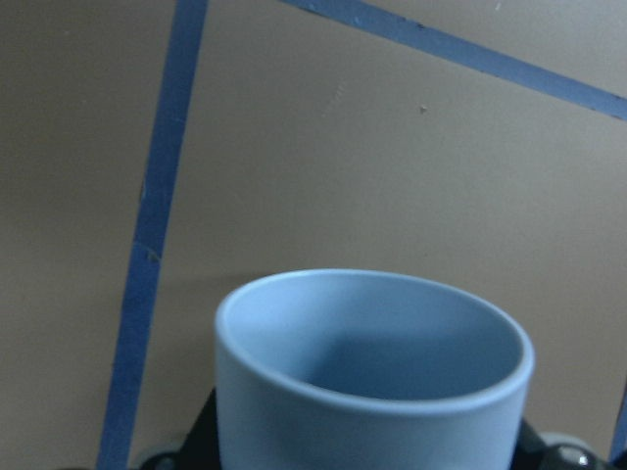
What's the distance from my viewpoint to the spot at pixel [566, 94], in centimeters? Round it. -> Around 20 cm
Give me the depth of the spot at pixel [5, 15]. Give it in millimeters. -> Around 134 mm
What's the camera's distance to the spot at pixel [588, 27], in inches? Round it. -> Around 8 in
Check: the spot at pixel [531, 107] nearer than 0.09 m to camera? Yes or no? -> No
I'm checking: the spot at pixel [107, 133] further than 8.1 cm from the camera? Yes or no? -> Yes
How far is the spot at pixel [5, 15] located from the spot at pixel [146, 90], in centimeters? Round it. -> Around 4 cm
